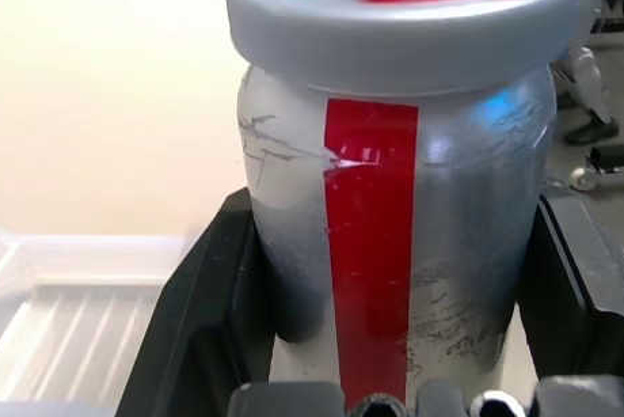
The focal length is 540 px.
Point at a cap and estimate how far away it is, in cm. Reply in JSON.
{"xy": [385, 11], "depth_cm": 6.9}
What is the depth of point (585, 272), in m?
0.09
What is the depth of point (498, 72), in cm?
7.3
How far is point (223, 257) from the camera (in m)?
0.10
